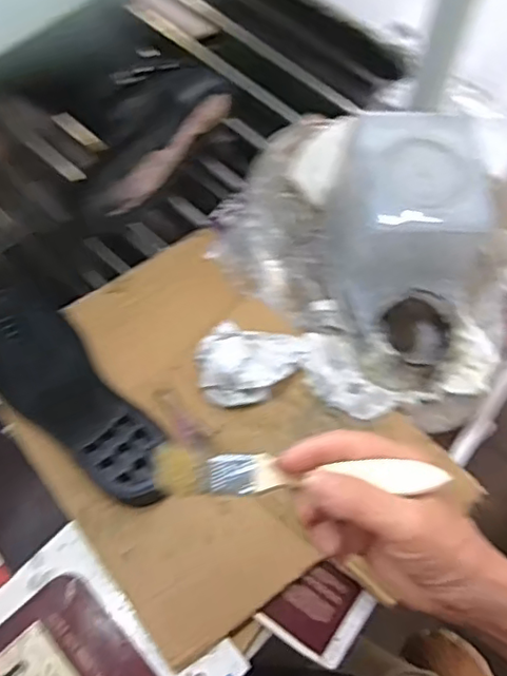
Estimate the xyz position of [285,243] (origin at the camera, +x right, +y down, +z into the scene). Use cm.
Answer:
(3.0, -8.6, 61.8)

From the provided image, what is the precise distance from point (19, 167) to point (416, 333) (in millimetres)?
765

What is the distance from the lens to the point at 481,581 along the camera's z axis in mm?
331

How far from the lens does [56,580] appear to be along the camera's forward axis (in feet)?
1.556

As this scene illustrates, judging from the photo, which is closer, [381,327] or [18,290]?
[381,327]

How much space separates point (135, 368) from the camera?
1.841 ft

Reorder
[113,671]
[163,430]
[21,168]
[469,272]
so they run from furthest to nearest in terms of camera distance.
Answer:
[21,168] → [469,272] → [163,430] → [113,671]

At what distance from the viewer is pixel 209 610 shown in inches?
18.10

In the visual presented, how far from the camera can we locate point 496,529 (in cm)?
124.1

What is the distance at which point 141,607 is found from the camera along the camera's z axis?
18.01 inches

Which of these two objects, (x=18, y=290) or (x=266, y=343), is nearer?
(x=266, y=343)

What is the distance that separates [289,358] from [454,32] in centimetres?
34.6

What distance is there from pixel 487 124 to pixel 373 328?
0.405m

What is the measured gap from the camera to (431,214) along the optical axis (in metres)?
0.488

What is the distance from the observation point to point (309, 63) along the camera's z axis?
91.2cm

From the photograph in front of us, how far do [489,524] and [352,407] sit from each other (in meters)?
0.874

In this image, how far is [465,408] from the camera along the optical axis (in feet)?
1.777

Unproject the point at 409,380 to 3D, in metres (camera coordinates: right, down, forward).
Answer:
(0.130, 0.038, 0.535)

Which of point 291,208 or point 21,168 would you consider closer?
point 291,208

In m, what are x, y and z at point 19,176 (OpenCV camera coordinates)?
(-0.377, -0.253, 1.055)

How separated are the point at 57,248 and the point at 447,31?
2.330 ft

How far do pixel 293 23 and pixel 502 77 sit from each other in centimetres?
39.5

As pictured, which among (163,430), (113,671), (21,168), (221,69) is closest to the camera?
(113,671)
